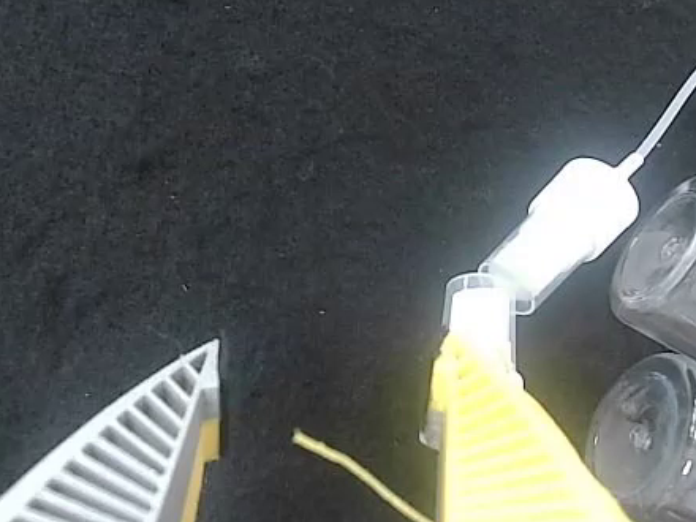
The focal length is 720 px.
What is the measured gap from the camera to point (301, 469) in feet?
0.540

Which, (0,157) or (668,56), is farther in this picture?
(668,56)

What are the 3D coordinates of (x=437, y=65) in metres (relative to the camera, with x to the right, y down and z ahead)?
(0.026, -0.058, 0.214)

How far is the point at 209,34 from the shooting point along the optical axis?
0.199m

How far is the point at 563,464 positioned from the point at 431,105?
129mm

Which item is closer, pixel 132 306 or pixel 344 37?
pixel 132 306

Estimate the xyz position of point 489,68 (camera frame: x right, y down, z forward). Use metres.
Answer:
(0.042, -0.057, 0.218)

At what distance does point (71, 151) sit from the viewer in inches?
6.97

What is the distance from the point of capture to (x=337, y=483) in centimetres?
16.5

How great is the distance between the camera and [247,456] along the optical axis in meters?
0.163

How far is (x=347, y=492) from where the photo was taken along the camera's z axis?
0.165m

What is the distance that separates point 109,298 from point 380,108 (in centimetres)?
9.1

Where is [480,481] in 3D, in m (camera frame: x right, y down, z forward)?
(0.019, 0.031, 0.103)

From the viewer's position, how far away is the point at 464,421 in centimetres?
11.7

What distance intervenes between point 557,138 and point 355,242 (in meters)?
0.072

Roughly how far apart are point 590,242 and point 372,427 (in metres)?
0.072

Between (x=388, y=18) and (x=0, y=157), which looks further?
(x=388, y=18)

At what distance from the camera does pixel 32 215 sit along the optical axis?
169mm

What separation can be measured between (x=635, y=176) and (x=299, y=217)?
0.103 meters

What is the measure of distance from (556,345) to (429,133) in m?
0.067

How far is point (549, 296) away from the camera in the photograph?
7.69 inches
